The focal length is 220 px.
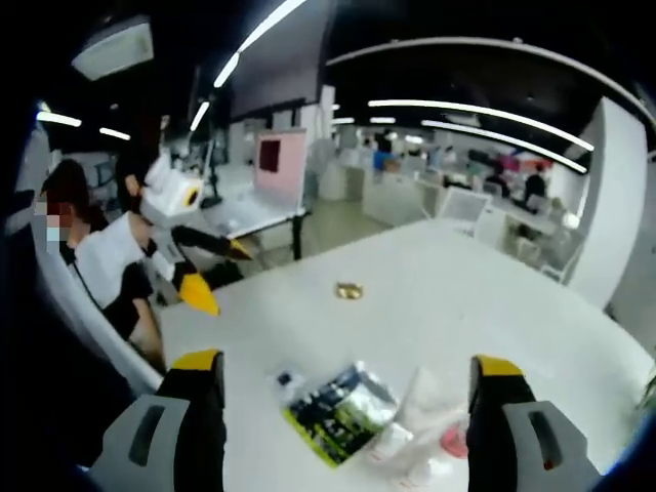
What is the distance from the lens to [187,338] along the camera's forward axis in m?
0.340

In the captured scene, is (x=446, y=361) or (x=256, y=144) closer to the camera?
(x=446, y=361)

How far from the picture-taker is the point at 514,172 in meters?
3.103

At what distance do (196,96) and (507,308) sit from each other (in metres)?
1.715

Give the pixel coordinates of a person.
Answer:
[108,261]

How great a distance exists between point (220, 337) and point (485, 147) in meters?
4.790

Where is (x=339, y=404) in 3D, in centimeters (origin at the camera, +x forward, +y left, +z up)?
(27.3, 0.3, -22.3)

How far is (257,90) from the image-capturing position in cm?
47.8

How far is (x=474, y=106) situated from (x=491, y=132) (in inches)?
25.53

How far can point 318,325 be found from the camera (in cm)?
42.4

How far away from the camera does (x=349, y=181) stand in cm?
339.9

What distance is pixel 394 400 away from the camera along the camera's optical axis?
0.281 meters

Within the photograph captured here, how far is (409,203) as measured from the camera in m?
2.559

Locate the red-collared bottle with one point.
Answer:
[454, 442]

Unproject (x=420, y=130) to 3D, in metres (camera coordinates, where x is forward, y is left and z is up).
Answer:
(3.635, -1.579, 2.512)

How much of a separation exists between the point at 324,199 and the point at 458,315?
3.473 meters

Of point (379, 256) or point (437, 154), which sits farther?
point (437, 154)

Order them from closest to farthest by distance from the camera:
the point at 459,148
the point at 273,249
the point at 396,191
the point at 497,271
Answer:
the point at 497,271
the point at 273,249
the point at 396,191
the point at 459,148

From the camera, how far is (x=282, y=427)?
23.0cm
